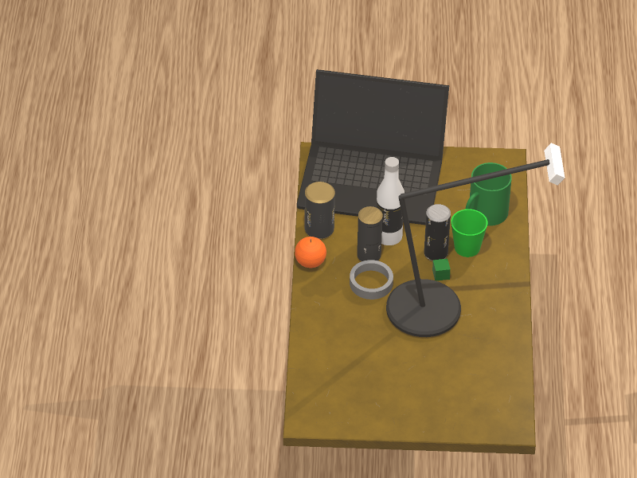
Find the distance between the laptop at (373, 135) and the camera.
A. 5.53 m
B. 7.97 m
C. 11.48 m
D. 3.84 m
A
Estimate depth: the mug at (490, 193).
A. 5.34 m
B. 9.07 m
A
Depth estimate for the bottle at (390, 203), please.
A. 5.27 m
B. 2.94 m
A
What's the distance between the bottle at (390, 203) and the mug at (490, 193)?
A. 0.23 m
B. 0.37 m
A
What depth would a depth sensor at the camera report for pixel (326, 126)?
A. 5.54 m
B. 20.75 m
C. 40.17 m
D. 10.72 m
A
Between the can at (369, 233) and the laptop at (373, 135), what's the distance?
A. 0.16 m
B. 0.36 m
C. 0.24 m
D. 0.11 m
B
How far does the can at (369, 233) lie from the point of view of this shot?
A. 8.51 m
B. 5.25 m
B
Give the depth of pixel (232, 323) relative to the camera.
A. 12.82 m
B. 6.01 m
B
